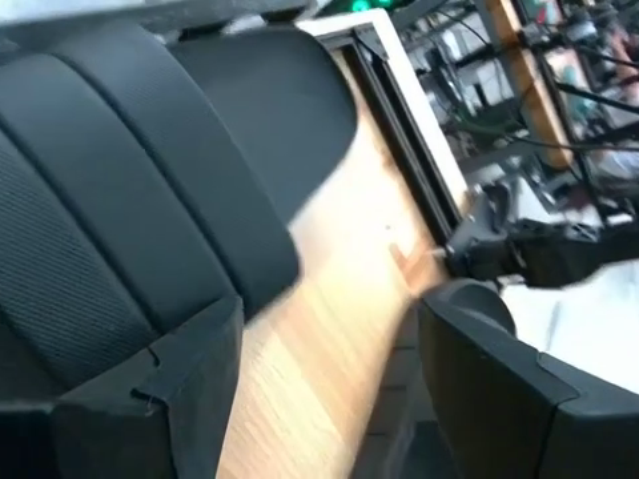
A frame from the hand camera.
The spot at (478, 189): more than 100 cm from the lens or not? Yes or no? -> no
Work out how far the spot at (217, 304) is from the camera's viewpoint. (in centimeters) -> 9.6
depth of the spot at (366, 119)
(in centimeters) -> 58.3
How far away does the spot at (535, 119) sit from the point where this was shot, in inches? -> 56.7
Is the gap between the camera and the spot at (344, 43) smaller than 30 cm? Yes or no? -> no
